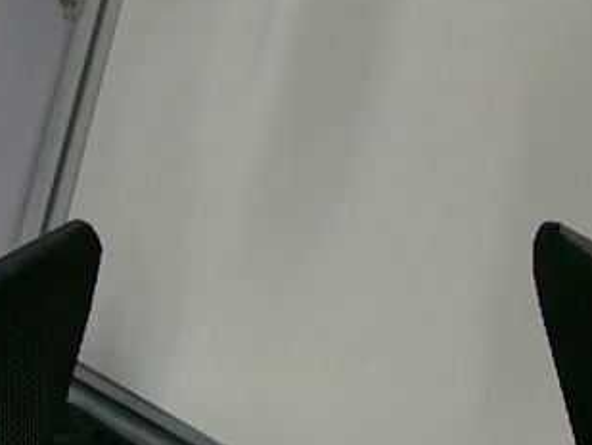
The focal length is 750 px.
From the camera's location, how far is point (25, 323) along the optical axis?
118 millimetres

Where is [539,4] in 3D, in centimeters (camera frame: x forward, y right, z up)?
(41.3, 13.9, 12.4)

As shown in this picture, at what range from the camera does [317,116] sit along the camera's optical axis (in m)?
0.535

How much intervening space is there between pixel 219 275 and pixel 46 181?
0.988ft

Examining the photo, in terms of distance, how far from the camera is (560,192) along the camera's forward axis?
38.0cm

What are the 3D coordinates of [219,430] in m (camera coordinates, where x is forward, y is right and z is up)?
(0.538, -0.053, -0.143)

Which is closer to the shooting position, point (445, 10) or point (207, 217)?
point (445, 10)

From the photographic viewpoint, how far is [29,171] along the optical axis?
0.845 meters

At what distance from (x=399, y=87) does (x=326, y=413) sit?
20.9 cm

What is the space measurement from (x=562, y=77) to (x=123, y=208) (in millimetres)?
443

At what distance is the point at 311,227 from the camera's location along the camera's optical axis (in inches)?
20.26

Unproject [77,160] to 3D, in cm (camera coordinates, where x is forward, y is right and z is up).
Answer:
(79.9, -23.1, 6.7)

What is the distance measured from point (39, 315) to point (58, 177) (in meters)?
0.700

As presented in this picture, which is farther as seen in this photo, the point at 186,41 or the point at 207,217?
the point at 186,41

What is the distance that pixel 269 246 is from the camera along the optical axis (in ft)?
1.781

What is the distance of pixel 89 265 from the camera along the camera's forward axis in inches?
5.89

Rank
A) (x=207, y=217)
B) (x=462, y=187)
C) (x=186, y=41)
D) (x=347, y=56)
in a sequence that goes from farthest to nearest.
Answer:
1. (x=186, y=41)
2. (x=207, y=217)
3. (x=347, y=56)
4. (x=462, y=187)

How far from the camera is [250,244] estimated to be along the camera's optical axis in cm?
55.9

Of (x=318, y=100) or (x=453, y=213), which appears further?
(x=318, y=100)

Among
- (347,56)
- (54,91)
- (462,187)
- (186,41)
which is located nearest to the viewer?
(462,187)

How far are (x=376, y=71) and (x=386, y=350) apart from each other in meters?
0.184

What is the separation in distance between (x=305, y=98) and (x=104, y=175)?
28.9 centimetres

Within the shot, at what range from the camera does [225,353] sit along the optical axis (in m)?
0.551
